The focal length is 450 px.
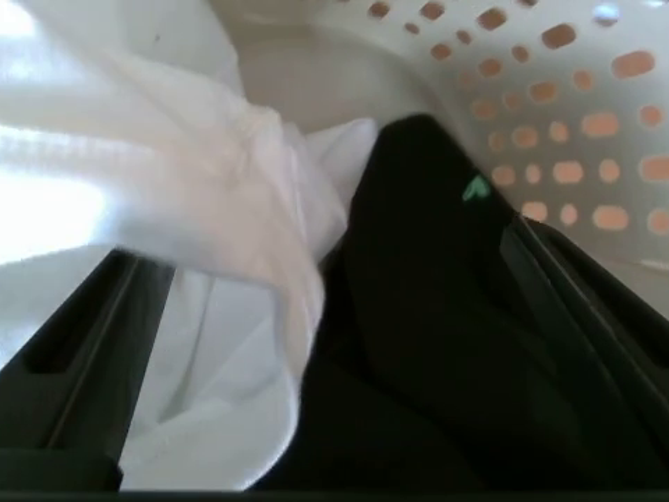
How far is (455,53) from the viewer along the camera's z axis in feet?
1.311

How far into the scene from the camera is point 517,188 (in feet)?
1.403

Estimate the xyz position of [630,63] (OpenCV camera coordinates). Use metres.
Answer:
(0.185, -0.117, 0.292)

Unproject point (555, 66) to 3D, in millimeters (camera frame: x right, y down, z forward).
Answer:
(159, -133, 334)

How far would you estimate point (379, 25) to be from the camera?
41.6 cm

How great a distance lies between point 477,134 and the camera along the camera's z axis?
17.47 inches

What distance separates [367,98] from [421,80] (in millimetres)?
57

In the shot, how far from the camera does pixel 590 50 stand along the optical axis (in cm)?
30.7

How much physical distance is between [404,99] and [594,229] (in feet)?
0.707

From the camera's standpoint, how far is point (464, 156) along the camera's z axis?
1.402 ft

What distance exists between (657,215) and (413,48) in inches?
9.60

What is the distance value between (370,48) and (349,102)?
5.4cm

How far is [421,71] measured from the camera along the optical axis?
1.468ft

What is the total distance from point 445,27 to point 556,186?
161mm

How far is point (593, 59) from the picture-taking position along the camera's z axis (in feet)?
1.015

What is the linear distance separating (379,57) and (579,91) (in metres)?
0.188

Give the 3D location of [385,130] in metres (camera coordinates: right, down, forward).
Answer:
(0.048, -0.115, 0.436)

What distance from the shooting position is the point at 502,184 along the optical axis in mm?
445
